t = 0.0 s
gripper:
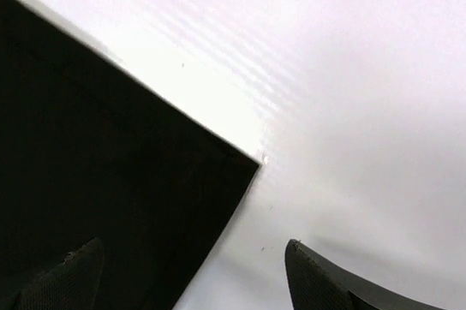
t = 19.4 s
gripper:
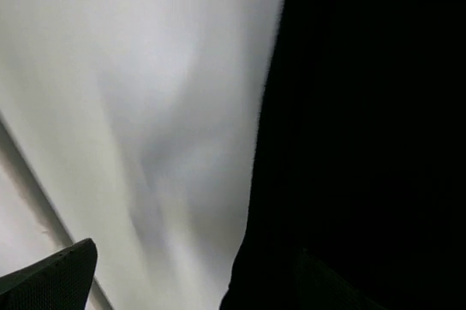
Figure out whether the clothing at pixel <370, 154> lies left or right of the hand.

right

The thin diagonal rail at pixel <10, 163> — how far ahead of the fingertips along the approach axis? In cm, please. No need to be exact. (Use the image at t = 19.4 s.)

5cm

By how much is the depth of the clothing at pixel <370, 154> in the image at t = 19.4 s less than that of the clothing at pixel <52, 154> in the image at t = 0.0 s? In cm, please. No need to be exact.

9cm

